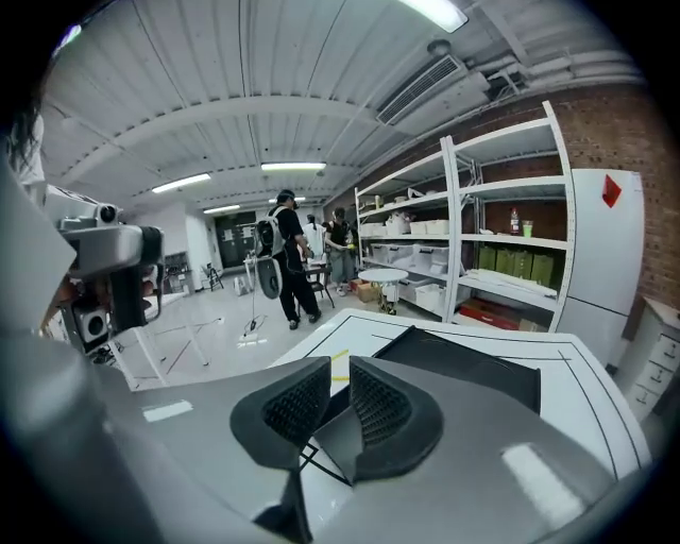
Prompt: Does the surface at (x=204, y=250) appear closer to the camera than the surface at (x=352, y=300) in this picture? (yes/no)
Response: No.

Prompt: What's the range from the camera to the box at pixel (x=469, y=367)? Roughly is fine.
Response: Roughly 0.2 metres from the viewpoint.

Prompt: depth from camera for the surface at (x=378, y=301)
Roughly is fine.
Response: The depth is 2.5 metres.

